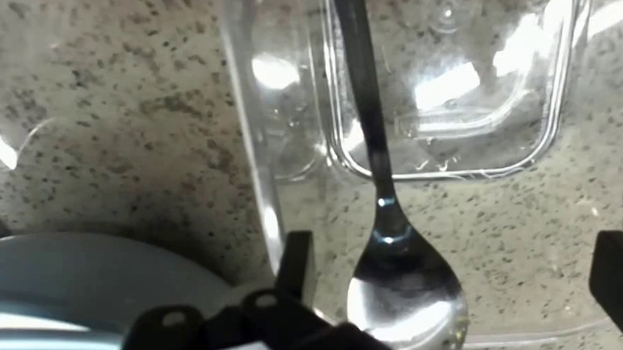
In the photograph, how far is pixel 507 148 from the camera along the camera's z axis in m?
0.224

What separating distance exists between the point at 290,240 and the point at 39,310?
76 mm

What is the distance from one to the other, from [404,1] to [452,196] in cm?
9.1

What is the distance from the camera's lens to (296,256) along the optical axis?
0.138 m

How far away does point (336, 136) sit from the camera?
227 mm

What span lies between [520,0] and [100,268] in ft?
0.599

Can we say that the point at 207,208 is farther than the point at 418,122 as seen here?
Yes

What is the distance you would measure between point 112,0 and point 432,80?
0.413ft

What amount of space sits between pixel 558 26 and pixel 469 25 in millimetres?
34

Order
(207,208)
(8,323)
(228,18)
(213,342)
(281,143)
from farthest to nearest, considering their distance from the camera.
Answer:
(207,208) → (281,143) → (228,18) → (8,323) → (213,342)

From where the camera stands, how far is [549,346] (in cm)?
28.7

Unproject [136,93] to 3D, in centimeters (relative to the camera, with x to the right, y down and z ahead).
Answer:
(-7.2, -3.3, 22.4)

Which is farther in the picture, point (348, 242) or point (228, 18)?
point (348, 242)

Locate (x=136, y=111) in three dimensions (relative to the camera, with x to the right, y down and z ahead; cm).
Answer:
(-7.3, -2.6, 22.8)

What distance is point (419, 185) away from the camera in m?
0.236

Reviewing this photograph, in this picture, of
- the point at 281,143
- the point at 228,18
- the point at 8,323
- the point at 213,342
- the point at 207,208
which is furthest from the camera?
the point at 207,208

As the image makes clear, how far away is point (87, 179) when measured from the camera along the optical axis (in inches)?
9.77

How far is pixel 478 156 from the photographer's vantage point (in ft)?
0.742

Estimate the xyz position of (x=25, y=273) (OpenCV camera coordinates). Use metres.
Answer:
(-0.092, 0.032, 0.176)

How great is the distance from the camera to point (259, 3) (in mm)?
201

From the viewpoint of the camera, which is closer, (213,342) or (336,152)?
(213,342)

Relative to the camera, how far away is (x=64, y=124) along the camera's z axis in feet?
0.766

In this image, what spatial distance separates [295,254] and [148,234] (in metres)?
0.144
